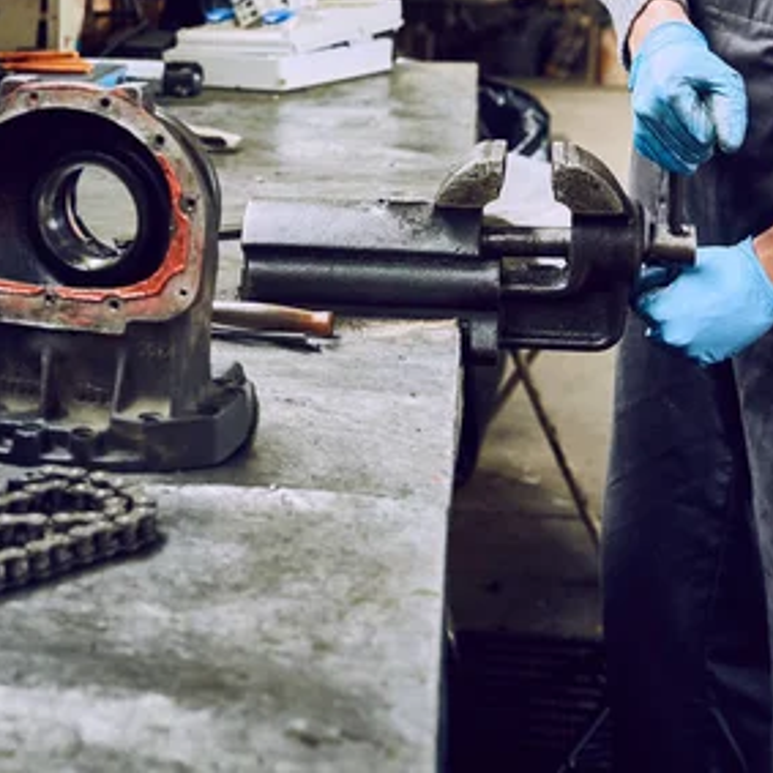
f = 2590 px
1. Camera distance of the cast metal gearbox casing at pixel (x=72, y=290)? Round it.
The distance between the lens and the cast metal gearbox casing at pixel (x=72, y=290) is 1.9 metres.
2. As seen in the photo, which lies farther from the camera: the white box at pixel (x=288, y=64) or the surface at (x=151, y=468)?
Between the white box at pixel (x=288, y=64) and the surface at (x=151, y=468), the object deeper in the scene is the white box at pixel (x=288, y=64).
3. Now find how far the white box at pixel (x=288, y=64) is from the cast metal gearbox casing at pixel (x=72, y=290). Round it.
Between the cast metal gearbox casing at pixel (x=72, y=290) and the white box at pixel (x=288, y=64), the distance is 1.5 metres.
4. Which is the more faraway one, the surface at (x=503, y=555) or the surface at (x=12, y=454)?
Depth comparison of the surface at (x=503, y=555) and the surface at (x=12, y=454): the farther is the surface at (x=503, y=555).
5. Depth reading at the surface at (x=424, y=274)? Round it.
From where the picture was taken, the surface at (x=424, y=274) is about 2.0 metres away.
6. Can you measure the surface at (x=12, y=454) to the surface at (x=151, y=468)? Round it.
Going straight from the surface at (x=12, y=454) to the surface at (x=151, y=468) covers 0.1 metres.
